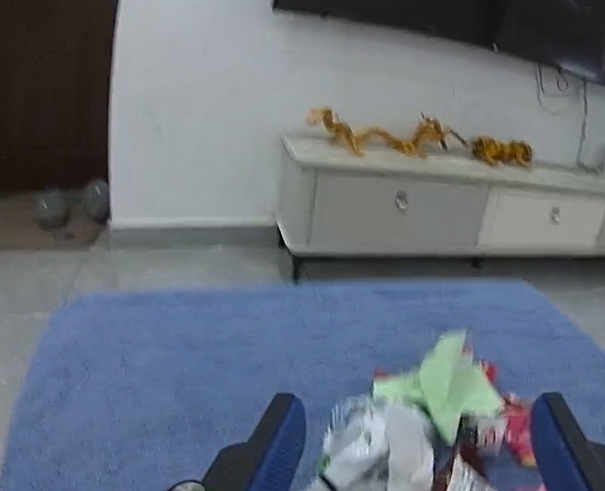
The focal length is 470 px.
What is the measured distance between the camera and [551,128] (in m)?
1.735

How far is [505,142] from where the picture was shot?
1.723 m

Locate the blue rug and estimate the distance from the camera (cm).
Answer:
[135,375], 37.9 cm

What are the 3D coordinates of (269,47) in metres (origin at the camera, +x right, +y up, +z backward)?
(-0.132, 0.641, -1.437)

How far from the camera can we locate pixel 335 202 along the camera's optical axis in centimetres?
139.1

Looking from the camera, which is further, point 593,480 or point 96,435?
point 96,435

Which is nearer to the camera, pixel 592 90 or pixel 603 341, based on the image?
pixel 603 341

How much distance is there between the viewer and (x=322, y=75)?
150.0cm

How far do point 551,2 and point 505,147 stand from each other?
61.9cm

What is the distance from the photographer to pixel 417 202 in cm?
144.7

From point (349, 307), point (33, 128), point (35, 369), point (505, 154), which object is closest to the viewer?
point (35, 369)

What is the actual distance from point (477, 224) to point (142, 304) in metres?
1.308

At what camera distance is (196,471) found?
0.296 metres

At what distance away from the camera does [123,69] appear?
4.584 ft

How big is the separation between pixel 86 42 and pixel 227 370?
1971 millimetres

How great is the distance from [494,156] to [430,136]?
26.3cm

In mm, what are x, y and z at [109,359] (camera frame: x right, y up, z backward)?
(-180, -98, -394)

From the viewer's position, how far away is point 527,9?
1430 mm
